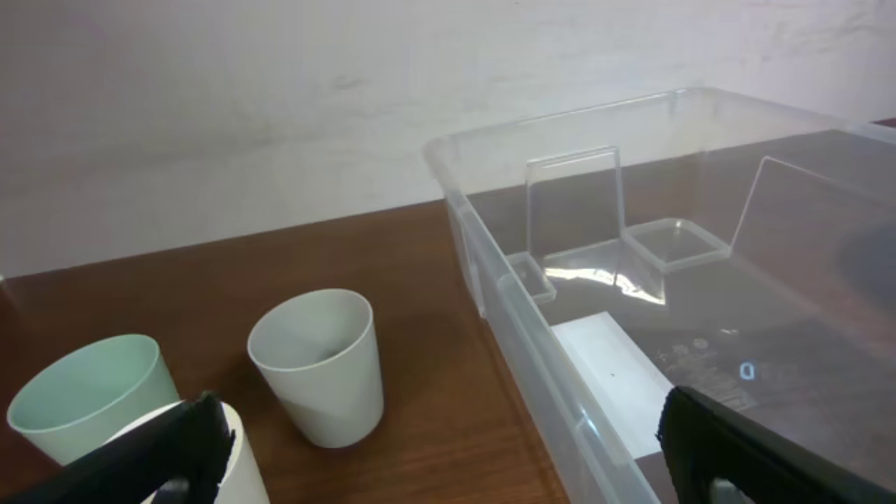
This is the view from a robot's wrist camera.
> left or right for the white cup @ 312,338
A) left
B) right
A)
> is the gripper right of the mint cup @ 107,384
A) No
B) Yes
B)
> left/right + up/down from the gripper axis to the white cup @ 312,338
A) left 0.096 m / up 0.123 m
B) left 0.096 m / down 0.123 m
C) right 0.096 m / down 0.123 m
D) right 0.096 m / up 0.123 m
B)
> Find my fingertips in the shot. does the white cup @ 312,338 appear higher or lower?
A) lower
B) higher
B)
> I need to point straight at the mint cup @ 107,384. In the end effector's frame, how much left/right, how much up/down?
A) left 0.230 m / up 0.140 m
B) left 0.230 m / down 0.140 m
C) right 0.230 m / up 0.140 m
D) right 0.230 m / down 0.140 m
B)
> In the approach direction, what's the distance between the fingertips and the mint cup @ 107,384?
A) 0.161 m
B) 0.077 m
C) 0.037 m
A)
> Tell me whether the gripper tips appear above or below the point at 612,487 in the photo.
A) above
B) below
A)
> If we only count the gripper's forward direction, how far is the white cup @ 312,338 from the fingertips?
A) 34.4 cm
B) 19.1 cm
B)
